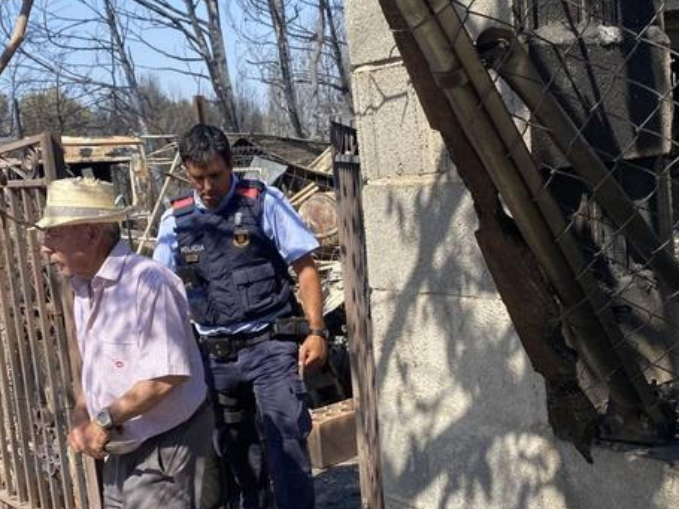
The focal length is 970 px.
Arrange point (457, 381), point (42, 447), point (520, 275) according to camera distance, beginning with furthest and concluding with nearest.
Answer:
point (42, 447) > point (457, 381) > point (520, 275)

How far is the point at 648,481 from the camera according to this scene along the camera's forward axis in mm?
2036

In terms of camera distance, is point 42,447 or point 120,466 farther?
point 42,447

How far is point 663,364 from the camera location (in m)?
2.21

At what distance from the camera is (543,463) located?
226 cm

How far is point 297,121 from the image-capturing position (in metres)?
18.9

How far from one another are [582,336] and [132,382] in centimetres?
199

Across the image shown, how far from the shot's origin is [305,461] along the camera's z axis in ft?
14.4

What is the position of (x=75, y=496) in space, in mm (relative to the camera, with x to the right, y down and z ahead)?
(-1191, 1092, 4388)

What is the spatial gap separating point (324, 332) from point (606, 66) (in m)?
2.70

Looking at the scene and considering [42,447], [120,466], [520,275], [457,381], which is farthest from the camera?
[42,447]

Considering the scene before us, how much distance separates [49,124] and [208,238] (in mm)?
12761

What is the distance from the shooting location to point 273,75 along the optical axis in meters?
20.6

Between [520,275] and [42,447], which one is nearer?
[520,275]

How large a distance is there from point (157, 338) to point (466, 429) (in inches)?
59.3

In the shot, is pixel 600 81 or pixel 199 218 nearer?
pixel 600 81

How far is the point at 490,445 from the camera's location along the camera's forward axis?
7.77 feet

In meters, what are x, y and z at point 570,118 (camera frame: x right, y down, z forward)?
(0.48, -0.28, 2.00)

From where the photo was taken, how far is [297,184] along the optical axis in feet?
45.9

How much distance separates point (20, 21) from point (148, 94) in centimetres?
2355

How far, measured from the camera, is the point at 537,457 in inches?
89.4

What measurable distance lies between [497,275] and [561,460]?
503mm

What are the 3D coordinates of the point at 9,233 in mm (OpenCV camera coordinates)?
(-1477, -92, 4402)
